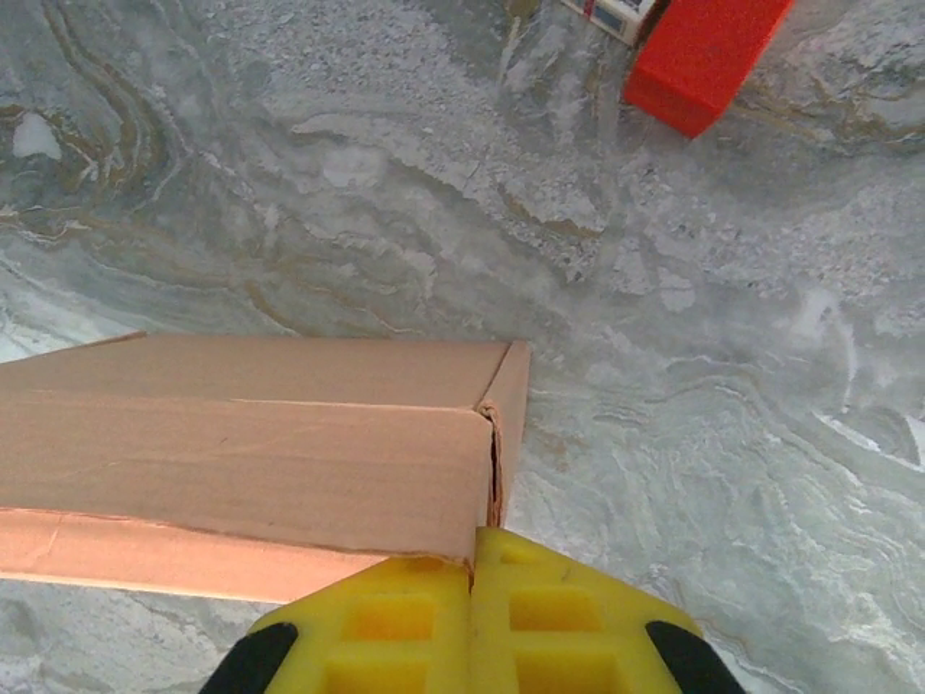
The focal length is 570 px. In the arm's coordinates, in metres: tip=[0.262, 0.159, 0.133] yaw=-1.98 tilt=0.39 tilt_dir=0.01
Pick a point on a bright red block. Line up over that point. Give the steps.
Bright red block: pixel (704, 55)
Where the gripper would land: (518, 421)
Error right in the picture ≈ 0.056 m
Error up in the picture ≈ 0.112 m
Picture right, in the arm's axes = (cos(yaw), sin(yaw)) = (cos(-1.98), sin(-1.98)) = (-0.398, -0.917)
Picture up, in the arm's axes = (-sin(yaw), cos(yaw)) = (0.917, -0.398)
Move = error right * picture right + error up * picture up = 0.056 * (-0.398, -0.917) + 0.112 * (0.917, -0.398) = (0.080, -0.096) m
Goal = tip + move = (0.262, 0.159) + (0.080, -0.096) = (0.342, 0.063) m
Length of the move = sqrt(0.080^2 + (-0.096)^2) = 0.125 m
Lined up before the move (within 0.02 m)? 0.125 >= 0.02, so no
